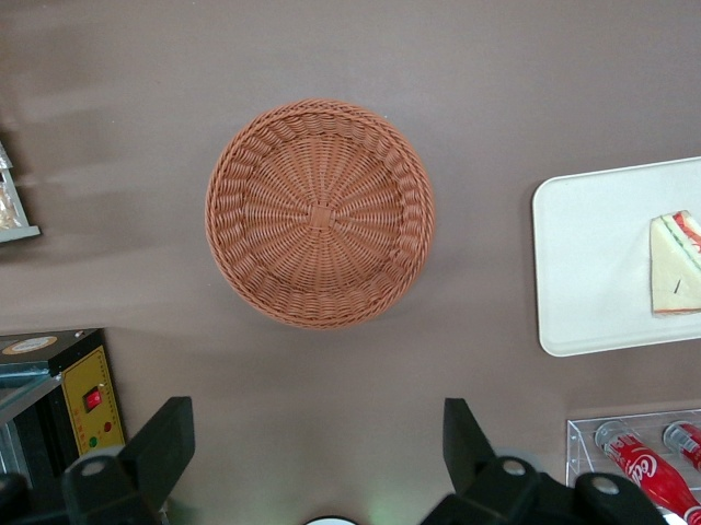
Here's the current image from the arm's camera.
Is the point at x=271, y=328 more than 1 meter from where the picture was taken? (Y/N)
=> N
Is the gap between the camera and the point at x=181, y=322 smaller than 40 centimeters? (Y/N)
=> N
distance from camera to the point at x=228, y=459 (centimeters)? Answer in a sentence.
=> Measured from the camera, the point at x=228, y=459 is 67.9 centimeters away.
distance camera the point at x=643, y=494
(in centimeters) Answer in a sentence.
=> From the viewpoint of this photo, the point at x=643, y=494 is 9.4 centimeters away.
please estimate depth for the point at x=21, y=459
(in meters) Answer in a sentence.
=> Along the camera's viewing axis, the point at x=21, y=459 is 0.538 meters out.
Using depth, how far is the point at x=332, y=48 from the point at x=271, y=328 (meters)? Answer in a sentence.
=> The distance of the point at x=332, y=48 from the point at x=271, y=328 is about 0.395 meters.
